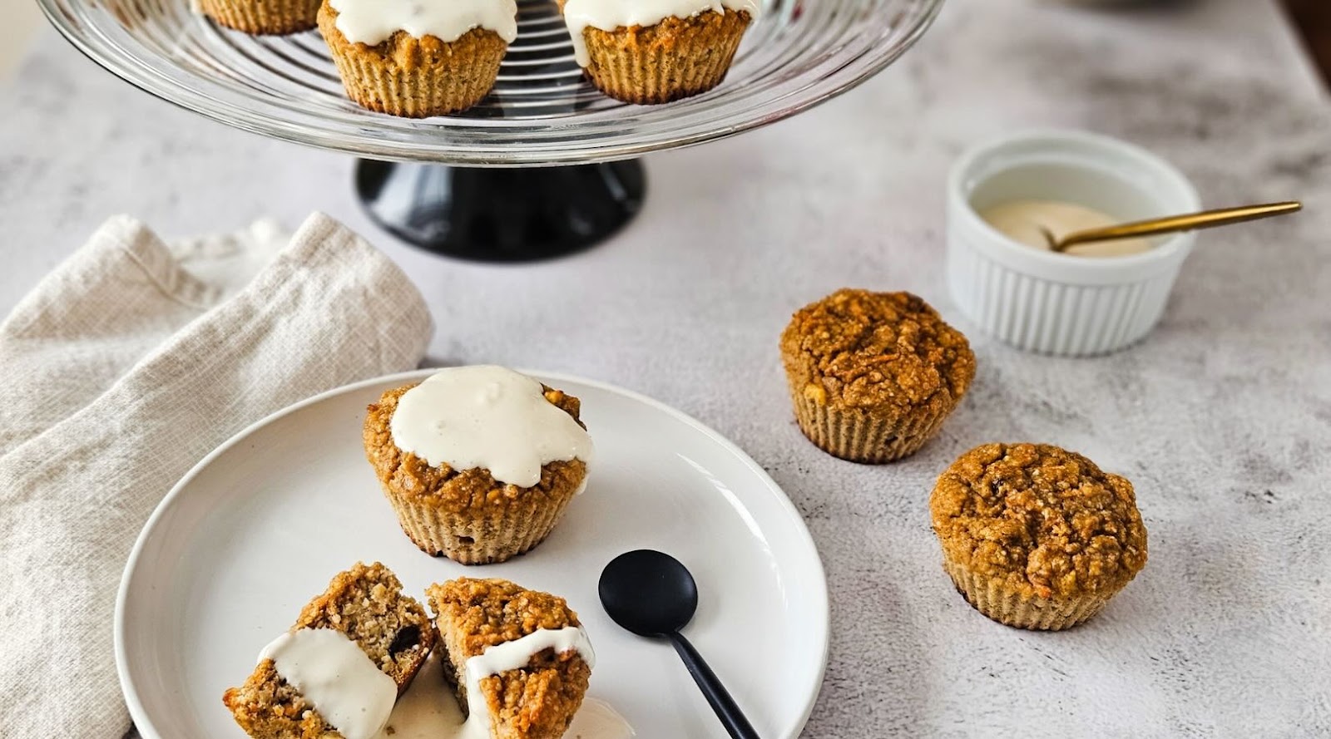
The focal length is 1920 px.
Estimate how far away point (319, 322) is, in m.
0.655
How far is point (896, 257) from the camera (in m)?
0.755
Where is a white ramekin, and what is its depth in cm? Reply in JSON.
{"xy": [1049, 277], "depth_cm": 68.1}
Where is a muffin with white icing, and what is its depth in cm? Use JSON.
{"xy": [478, 460], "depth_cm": 57.8}
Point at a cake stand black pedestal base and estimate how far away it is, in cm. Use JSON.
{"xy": [502, 208], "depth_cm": 73.4}
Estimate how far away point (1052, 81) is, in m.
0.864
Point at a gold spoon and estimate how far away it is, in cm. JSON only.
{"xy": [1170, 224], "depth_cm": 67.5}
